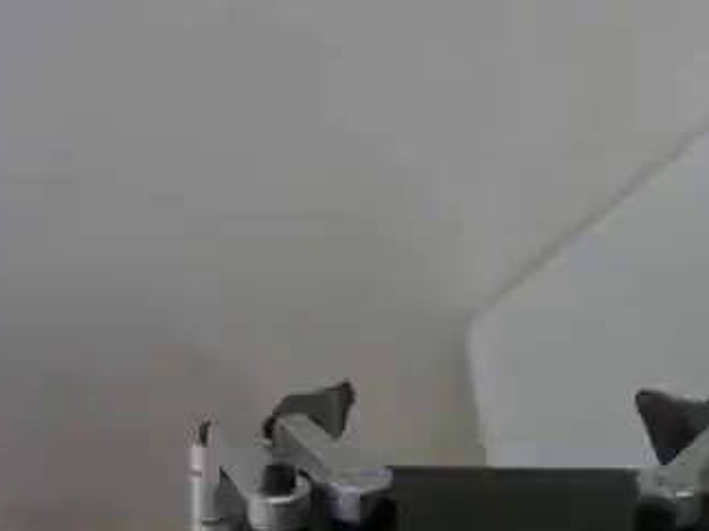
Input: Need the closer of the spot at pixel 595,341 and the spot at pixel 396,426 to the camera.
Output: the spot at pixel 595,341
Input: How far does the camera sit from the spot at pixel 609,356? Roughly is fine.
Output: approx. 529 mm
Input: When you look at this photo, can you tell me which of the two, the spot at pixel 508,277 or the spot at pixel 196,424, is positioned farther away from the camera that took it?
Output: the spot at pixel 196,424
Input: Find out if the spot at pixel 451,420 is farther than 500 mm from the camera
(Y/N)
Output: Y
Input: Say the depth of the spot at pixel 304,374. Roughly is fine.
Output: approx. 786 mm
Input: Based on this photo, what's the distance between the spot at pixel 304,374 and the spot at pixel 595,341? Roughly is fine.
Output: approx. 339 mm
